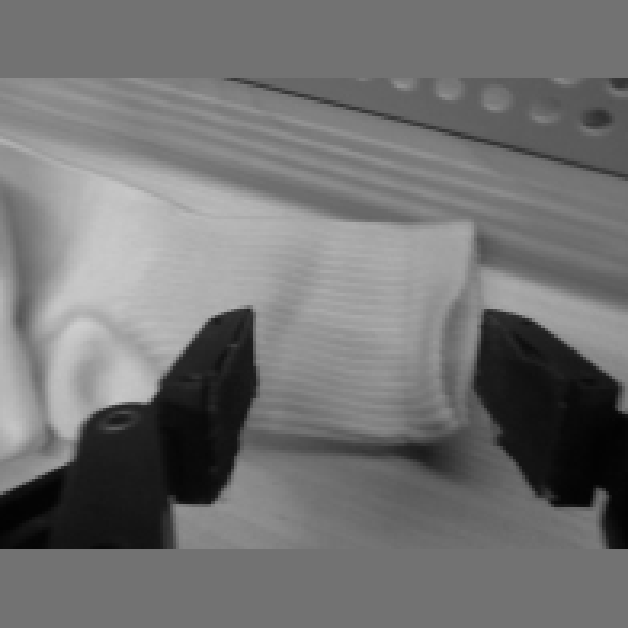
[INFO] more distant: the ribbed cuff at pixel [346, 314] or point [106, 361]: point [106, 361]
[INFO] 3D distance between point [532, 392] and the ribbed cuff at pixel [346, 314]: 0.058 meters
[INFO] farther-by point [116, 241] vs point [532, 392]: 0.084 meters
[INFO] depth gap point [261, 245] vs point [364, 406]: 0.024 meters
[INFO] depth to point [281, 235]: 0.151 meters
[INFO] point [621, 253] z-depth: 0.134 meters
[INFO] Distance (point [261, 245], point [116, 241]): 0.055 meters
